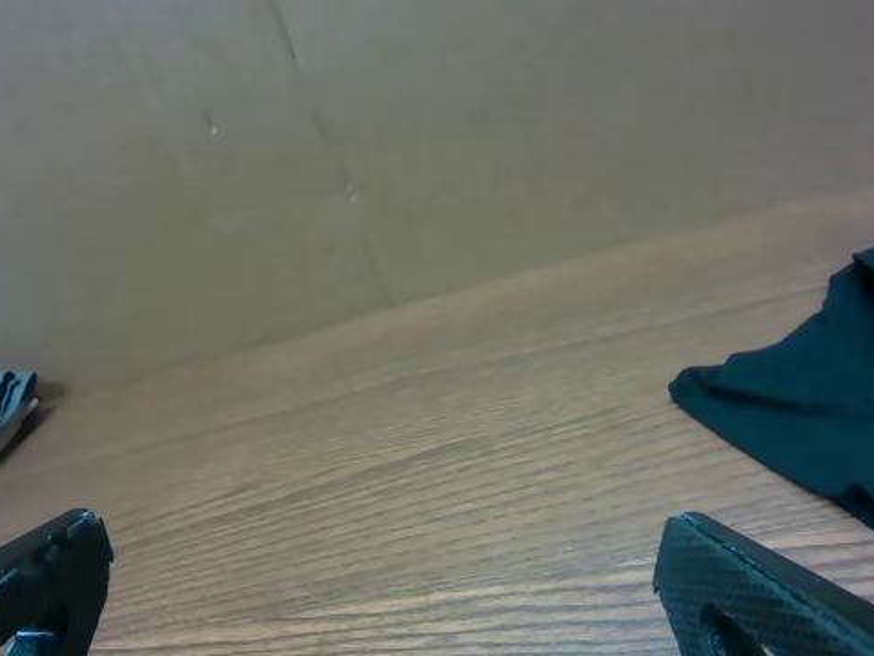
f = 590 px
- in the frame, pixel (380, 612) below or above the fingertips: Below
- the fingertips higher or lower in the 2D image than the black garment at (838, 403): Lower
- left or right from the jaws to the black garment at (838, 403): Right
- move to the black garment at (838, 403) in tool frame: 24.2 cm to the right; 9.6 cm down; 19.7 cm forward
